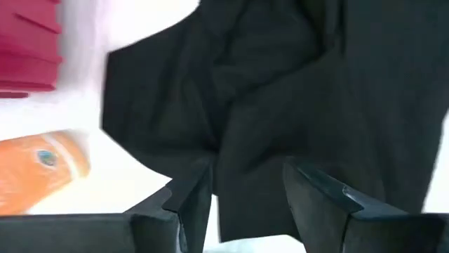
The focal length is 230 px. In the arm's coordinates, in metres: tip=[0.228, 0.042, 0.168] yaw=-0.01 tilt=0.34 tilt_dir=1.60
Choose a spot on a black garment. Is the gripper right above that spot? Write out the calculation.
Black garment: pixel (307, 79)
Going straight down, the gripper lands at: (237, 143)
Gap right in the picture: about 0.079 m
Gap up in the picture: about 0.073 m
Picture right, in the arm's axes = (cos(yaw), sin(yaw)) = (cos(-0.01), sin(-0.01)) = (1.000, -0.010)
Picture up, in the arm's axes = (-sin(yaw), cos(yaw)) = (0.010, 1.000)
Move = gap right * picture right + gap up * picture up = 0.079 * (1.000, -0.010) + 0.073 * (0.010, 1.000) = (0.080, 0.072) m
Target = tip + move = (0.228, 0.042) + (0.080, 0.072) = (0.308, 0.114) m
Distance to move = sqrt(0.080^2 + 0.072^2) = 0.108 m
Lined up (within 0.02 m)? 0.108 >= 0.02, so no
